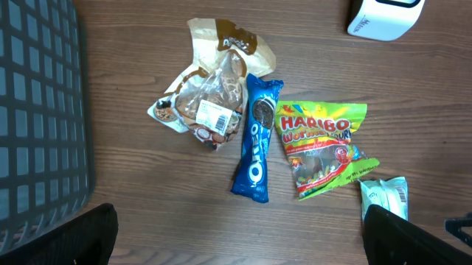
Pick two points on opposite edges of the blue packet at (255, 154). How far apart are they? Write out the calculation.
True size ≈ 18.0 cm
Edge pixels: (249, 196), (266, 82)
Apparent size = √((266 - 249)² + (196 - 82)²) = 115 px
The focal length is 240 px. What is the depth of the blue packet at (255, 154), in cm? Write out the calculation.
Distance = focal length · true size / apparent size = 240 · 18.0 / 115 = 37.6 cm
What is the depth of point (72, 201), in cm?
30.6
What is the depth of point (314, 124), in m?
0.385
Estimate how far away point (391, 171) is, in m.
0.402
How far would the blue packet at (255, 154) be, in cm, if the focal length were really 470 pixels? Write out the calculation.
Distance = focal length · true size / apparent size = 470 · 18.0 / 115 = 73.6 cm
